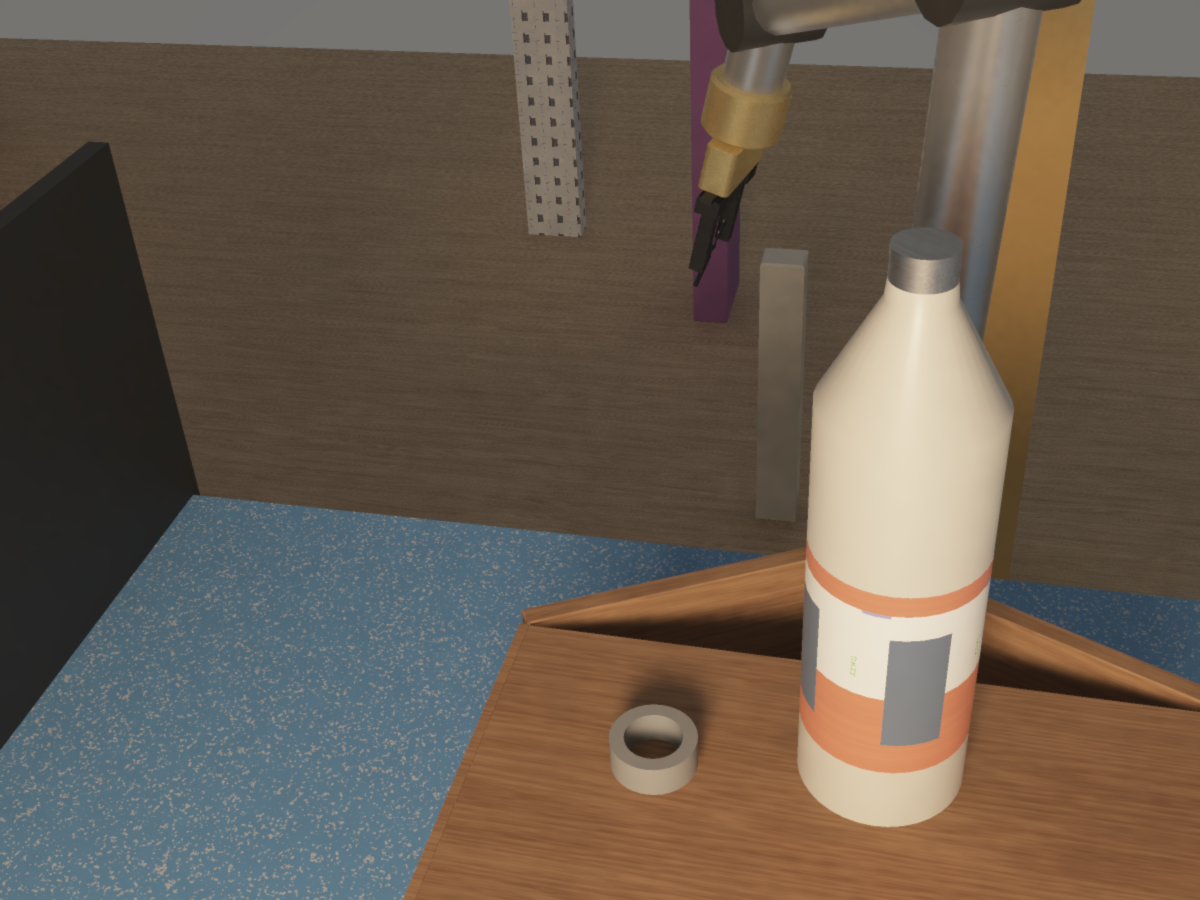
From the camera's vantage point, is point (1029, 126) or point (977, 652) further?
point (1029, 126)

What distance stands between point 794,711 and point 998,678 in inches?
6.24

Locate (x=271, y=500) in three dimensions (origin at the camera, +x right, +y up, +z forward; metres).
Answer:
(-0.697, -0.107, 3.040)

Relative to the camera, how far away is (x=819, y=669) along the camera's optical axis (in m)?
0.705

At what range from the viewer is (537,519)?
2.941 metres

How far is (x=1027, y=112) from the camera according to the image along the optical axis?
185.8 cm

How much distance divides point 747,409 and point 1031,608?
1.976m

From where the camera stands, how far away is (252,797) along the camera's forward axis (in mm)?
1138

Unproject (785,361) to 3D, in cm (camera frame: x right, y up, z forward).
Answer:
(34.6, 16.5, 267.7)

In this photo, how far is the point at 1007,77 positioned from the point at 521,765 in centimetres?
46.2

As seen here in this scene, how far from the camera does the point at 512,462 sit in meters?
3.111

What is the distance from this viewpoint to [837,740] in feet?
2.354

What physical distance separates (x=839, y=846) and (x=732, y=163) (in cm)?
68.7

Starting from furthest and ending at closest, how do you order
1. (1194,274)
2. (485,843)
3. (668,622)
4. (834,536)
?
(1194,274), (668,622), (485,843), (834,536)

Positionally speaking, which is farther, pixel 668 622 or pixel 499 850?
pixel 668 622

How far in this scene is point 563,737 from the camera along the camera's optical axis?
0.800 metres

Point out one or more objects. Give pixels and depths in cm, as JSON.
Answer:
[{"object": "bottle", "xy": [900, 544], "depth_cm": 63.3}]

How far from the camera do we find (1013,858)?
0.718 metres
